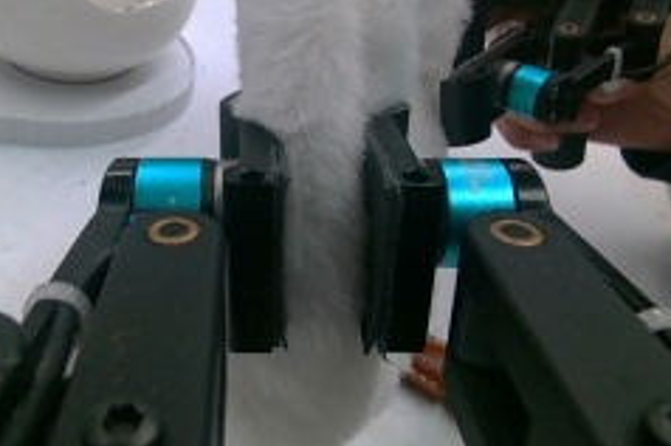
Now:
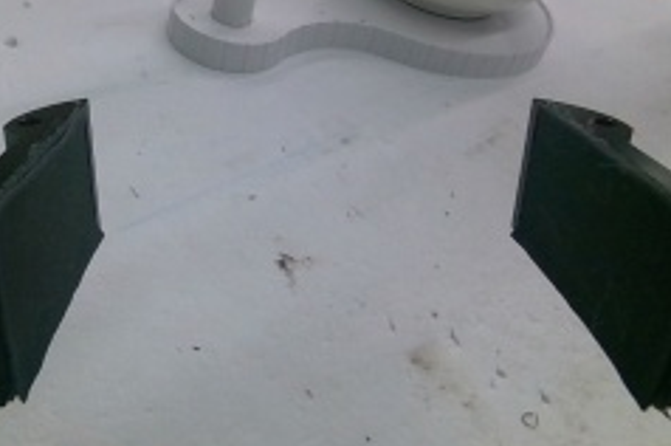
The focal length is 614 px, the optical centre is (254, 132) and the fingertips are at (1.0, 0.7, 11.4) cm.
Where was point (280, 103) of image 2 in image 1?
out of view
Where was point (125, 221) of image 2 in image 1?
out of view
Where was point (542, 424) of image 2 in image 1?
out of view
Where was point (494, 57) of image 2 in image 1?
[133, 116]
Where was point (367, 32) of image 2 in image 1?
out of view
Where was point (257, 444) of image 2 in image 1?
out of view
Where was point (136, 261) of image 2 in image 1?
out of view
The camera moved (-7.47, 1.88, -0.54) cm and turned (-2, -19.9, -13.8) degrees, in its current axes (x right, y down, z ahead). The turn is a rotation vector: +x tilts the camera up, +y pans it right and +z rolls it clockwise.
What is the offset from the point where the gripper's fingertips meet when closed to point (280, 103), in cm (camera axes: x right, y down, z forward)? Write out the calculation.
In image 1: out of view, so can't triangulate
Depth by eye ~ 27.2 cm
Right of the camera = (x - centre x) * depth / focal length = (280 - 254) * 27.2 / 614 = 1.2 cm
Down from the camera = (y - centre y) * depth / focal length = (103 - 132) * 27.2 / 614 = -1.3 cm
From the fingertips = (right, down, depth) - fingertips = (1.2, -1.3, 27.2) - (1.0, 0.7, 11.4) = (0.2, -2.0, 15.8) cm
Between the fingers? no
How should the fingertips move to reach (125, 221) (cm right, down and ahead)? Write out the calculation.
In image 1: out of view, so can't triangulate
Depth by eye ~ 20.3 cm
Right of the camera = (x - centre x) * depth / focal length = (125 - 254) * 20.3 / 614 = -4.3 cm
Down from the camera = (y - centre y) * depth / focal length = (221 - 132) * 20.3 / 614 = 2.9 cm
From the fingertips = (right, down, depth) - fingertips = (-4.3, 2.9, 20.3) - (1.0, 0.7, 11.4) = (-5.3, 2.2, 8.9) cm
Between the fingers? no
